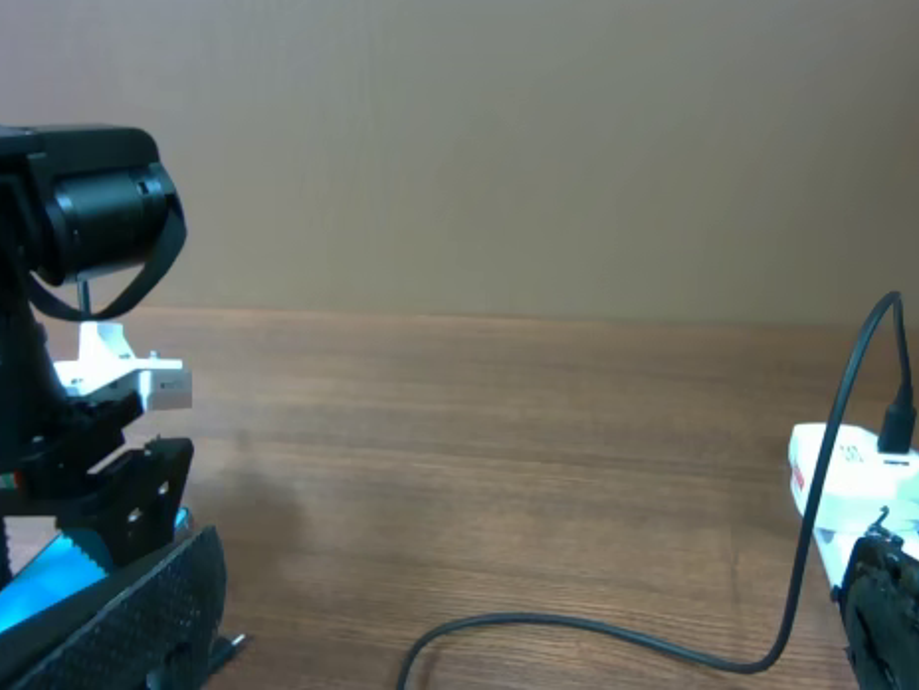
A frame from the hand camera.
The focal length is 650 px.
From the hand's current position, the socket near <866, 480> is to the right.
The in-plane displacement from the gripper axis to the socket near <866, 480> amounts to 16.7 cm right and 13.2 cm down.
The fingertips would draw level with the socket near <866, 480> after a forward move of 19.3 cm.
